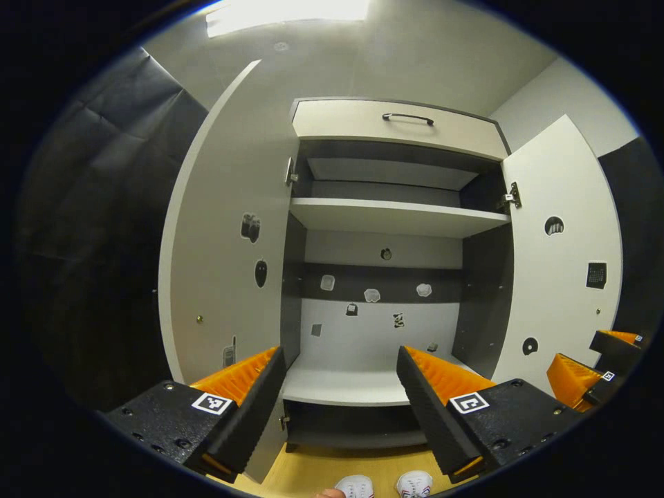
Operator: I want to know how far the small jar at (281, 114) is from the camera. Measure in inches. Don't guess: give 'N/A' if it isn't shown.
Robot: N/A
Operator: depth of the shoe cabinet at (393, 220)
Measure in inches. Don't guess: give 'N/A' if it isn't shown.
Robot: 17.0 inches.
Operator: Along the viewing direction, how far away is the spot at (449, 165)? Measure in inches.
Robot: 17.4 inches.
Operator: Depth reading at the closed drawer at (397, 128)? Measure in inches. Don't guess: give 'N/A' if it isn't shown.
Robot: 15.2 inches.
